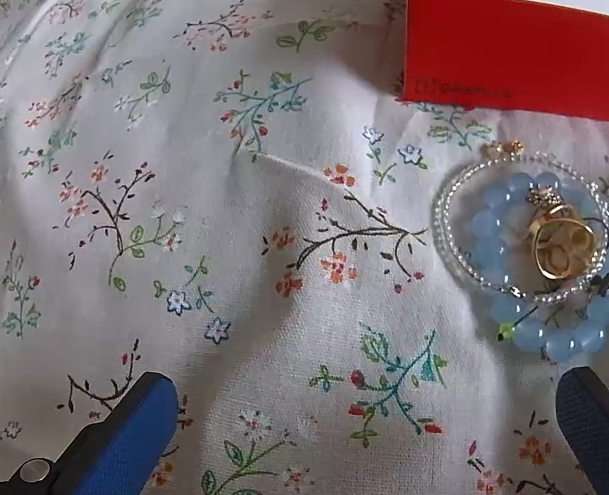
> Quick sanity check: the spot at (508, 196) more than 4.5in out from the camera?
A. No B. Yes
B
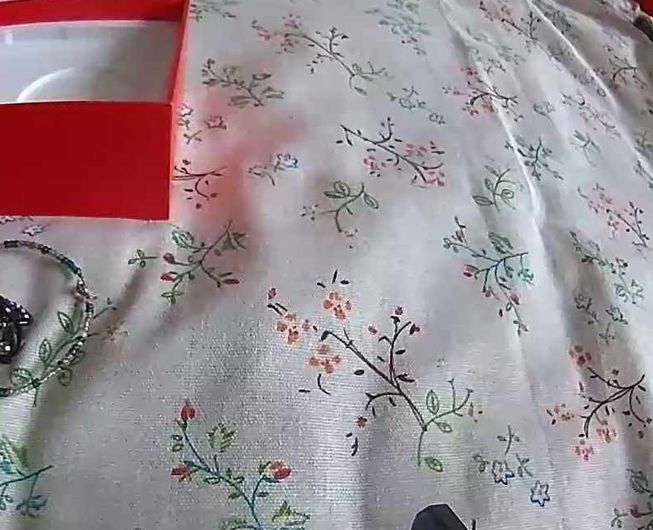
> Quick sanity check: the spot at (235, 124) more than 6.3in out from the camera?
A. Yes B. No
A
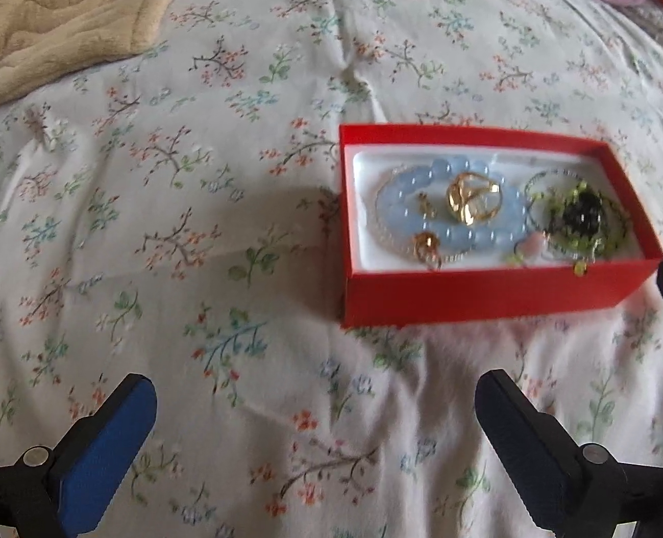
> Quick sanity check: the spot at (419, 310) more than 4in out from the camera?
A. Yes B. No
A
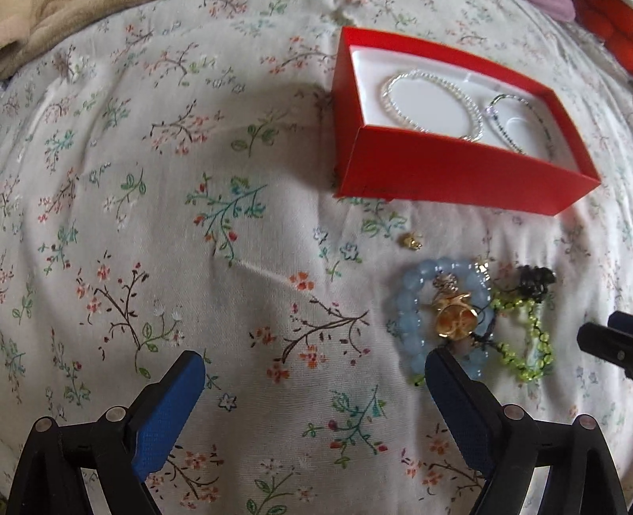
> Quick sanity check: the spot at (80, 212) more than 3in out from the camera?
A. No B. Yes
B
